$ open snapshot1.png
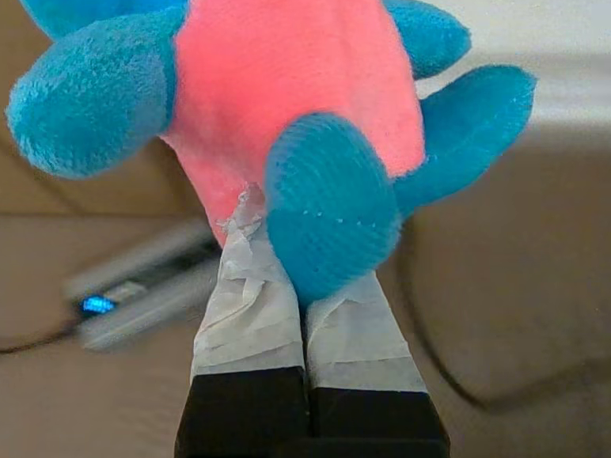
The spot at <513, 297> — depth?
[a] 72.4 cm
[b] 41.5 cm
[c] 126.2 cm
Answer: a
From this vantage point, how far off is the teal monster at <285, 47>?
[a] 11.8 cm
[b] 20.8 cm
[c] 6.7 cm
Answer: a
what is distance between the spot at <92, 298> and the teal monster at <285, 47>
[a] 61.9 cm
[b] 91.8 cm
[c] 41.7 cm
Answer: a
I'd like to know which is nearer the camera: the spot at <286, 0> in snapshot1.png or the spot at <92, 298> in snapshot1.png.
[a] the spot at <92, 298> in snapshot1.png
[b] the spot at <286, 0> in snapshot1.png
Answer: b
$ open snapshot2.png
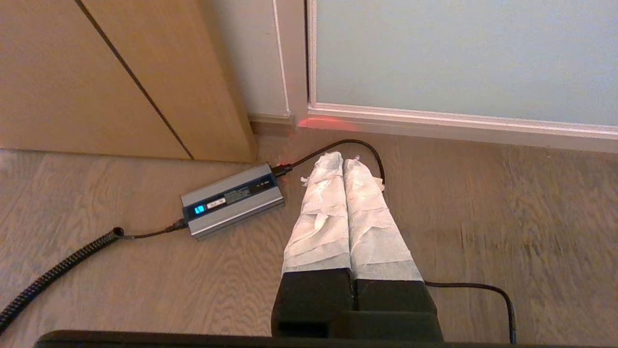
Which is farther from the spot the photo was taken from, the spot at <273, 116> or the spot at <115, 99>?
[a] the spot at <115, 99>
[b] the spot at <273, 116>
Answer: b
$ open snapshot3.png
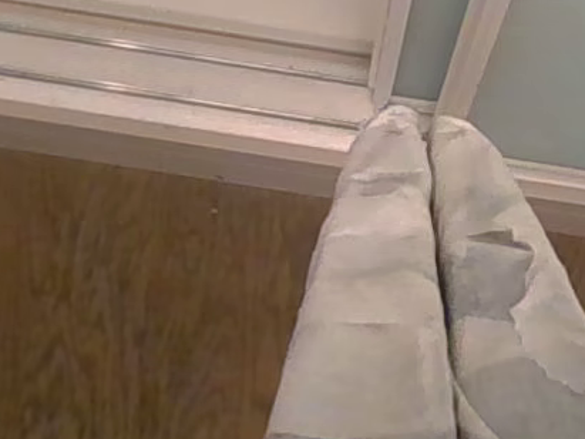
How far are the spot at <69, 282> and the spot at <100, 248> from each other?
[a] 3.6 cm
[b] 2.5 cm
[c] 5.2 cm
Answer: a
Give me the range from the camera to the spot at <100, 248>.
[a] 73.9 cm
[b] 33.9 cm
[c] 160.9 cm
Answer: a
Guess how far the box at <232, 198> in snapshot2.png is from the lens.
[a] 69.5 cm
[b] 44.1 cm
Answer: a
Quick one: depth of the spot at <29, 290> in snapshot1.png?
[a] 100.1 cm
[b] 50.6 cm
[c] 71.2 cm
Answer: c
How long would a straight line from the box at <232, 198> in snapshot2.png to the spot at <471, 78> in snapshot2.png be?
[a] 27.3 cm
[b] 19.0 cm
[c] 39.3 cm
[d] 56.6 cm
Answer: d
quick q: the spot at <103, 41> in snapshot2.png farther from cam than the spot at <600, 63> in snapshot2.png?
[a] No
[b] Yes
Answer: a
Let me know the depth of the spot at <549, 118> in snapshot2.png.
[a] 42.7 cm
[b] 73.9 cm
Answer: b
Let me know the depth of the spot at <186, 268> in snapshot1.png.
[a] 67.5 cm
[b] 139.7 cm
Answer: a
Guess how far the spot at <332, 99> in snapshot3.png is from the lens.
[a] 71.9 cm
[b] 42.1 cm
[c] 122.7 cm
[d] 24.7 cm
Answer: a
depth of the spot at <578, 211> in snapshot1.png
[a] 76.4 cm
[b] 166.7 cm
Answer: a
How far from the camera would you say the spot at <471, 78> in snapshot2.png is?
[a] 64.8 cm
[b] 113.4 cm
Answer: a
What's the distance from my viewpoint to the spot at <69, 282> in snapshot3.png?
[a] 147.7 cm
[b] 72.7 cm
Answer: b
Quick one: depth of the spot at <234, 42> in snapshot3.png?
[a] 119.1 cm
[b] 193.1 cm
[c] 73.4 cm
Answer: c
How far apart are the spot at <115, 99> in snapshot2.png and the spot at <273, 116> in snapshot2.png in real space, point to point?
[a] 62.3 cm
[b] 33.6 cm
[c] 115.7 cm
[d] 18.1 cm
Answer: b
